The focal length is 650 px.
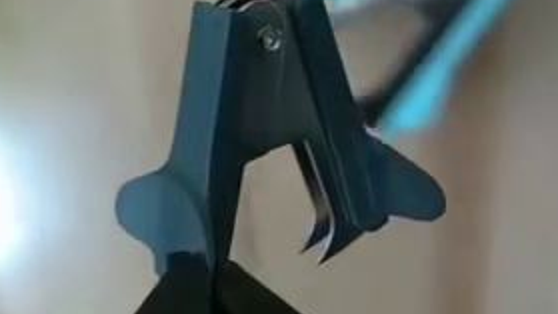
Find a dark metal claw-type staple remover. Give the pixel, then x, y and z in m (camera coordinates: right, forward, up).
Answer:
(273, 129), at (-0.002, 0.128, 0.005)

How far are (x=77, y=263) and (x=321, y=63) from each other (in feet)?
0.65

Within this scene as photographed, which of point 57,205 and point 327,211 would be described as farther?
point 57,205

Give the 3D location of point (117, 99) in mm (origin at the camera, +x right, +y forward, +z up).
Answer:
(-64, 250, 23)

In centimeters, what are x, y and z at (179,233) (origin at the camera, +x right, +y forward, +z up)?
(-1.9, 12.3, -1.5)

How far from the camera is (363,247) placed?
23.9 cm

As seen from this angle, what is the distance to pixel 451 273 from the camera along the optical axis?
0.23m

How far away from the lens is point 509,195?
0.709 feet

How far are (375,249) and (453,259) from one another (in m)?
0.03

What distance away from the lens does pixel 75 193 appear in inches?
10.78

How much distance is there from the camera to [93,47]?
24.5 centimetres

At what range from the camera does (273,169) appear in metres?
0.24

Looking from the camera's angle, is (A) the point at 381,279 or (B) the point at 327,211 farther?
(A) the point at 381,279

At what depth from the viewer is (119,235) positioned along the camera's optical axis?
274 millimetres

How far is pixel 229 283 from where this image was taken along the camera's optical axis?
9.6 centimetres

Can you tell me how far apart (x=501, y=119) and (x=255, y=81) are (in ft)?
0.36

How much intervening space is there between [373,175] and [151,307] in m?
0.07

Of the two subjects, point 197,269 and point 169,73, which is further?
point 169,73
